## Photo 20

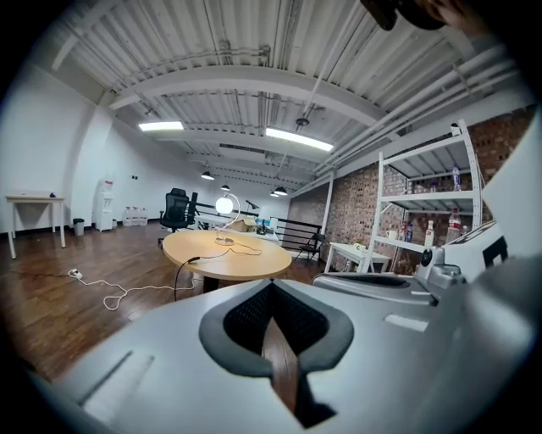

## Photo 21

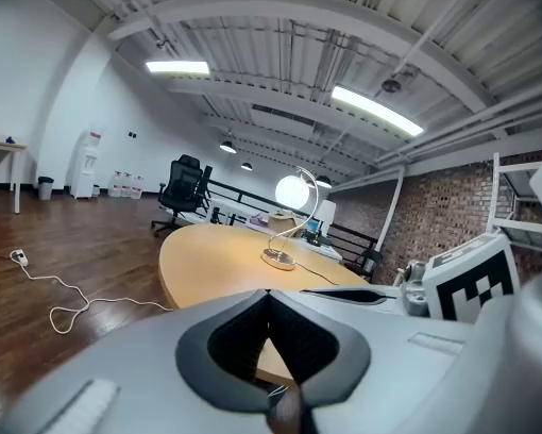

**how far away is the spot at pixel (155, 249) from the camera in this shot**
1.61 meters

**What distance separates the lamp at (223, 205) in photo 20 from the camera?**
0.91 meters

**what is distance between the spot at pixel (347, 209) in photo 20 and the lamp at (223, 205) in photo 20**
2.69 meters

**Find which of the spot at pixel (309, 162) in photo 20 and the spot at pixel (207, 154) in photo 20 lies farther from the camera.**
the spot at pixel (207, 154) in photo 20

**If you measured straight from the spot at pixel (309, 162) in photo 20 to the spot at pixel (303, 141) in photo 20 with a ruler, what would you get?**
1.97 meters

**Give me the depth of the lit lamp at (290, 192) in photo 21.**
0.58 meters

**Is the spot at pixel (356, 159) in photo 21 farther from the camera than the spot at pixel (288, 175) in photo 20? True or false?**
false

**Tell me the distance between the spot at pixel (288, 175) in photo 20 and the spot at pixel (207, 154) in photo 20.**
3.36 meters

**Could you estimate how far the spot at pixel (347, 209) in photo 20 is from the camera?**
2.63 meters

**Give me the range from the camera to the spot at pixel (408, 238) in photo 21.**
2.18 meters

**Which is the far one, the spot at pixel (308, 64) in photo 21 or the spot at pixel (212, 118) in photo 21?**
the spot at pixel (212, 118) in photo 21

